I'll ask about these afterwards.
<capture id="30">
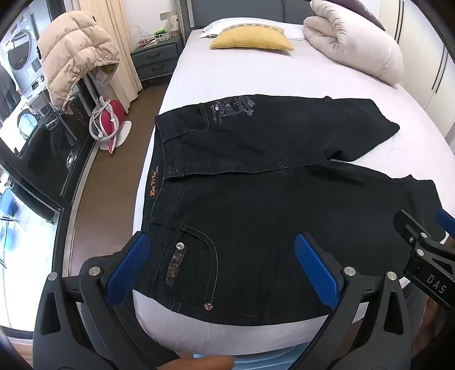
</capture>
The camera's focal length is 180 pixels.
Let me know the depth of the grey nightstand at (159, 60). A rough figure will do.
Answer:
119 cm from the camera.
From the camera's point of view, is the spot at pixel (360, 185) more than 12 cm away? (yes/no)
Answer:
Yes.
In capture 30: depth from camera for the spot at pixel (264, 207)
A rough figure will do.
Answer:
The spot at pixel (264, 207) sits about 26 cm away.
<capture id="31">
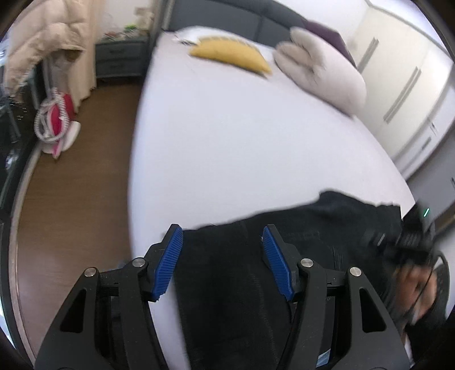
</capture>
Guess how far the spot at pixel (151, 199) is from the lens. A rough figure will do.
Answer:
It's about 21 cm away.
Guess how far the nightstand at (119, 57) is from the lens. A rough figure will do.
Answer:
The depth is 94 cm.
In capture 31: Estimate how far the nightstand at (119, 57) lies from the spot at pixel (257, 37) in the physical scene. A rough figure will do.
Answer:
The distance is about 126 cm.
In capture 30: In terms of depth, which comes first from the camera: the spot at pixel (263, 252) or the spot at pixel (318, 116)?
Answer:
The spot at pixel (263, 252) is nearer the lens.
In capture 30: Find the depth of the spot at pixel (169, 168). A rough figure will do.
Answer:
About 29 cm.
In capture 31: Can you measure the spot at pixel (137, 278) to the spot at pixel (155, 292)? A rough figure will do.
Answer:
Around 1 cm.
